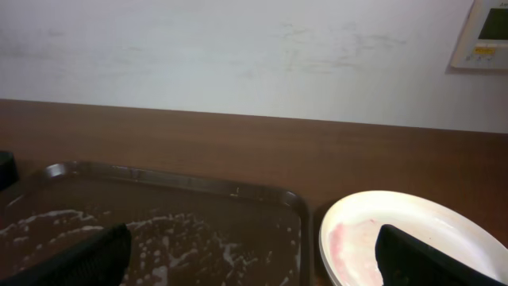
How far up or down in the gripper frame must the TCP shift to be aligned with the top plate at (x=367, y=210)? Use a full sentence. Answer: For the arm to point straight at the top plate at (x=367, y=210), its up/down shift in the end effector's frame is 15.1 centimeters down.
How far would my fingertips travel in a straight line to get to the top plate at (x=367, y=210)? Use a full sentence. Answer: The distance from the fingertips to the top plate at (x=367, y=210) is 29.3 centimeters.
